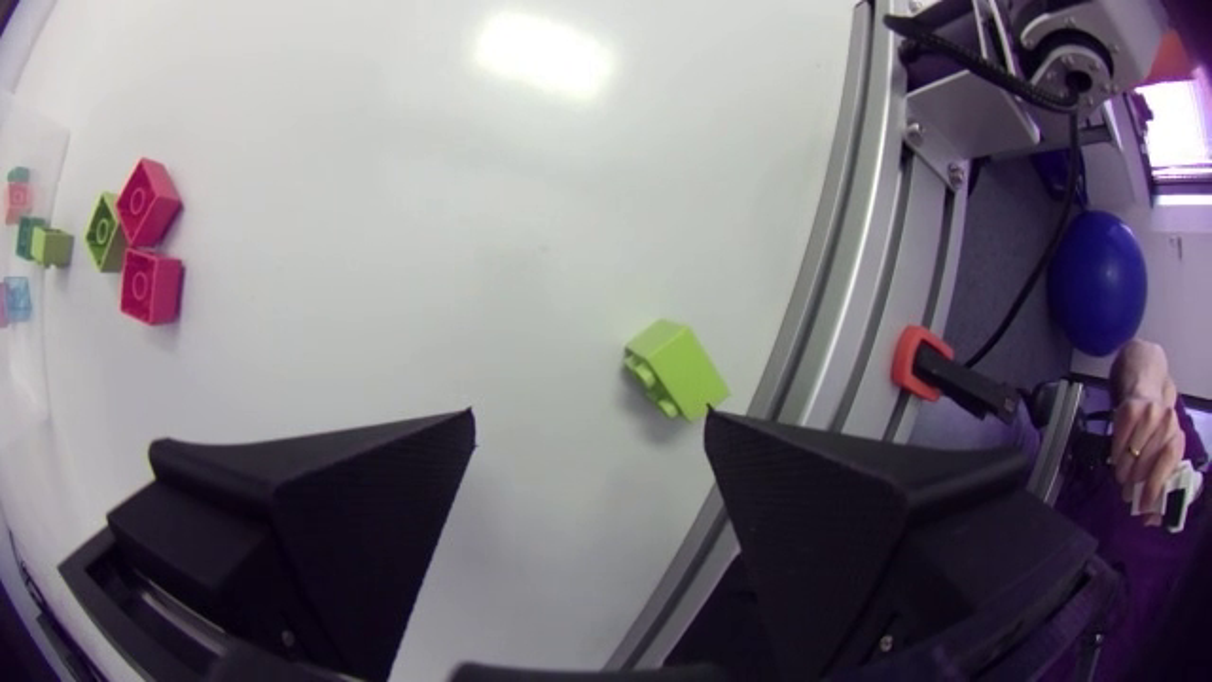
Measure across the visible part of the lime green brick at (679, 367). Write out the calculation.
Physical size ≈ 2.6 cm
Opposite edges: (646, 392), (704, 349)
Size in the image = sqrt((704 - 646)^2 + (392 - 349)^2) = 72 px
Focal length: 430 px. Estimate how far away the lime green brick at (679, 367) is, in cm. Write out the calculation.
Distance = focal length * physical size / size in the image = 430 * 2.6 / 72 = 15.5 cm
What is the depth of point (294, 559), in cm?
3.8
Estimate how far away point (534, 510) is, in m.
0.174
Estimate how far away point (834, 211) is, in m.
0.172
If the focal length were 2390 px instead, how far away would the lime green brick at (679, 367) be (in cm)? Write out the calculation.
Distance = focal length * physical size / size in the image = 2390 * 2.6 / 72 = 86.3 cm
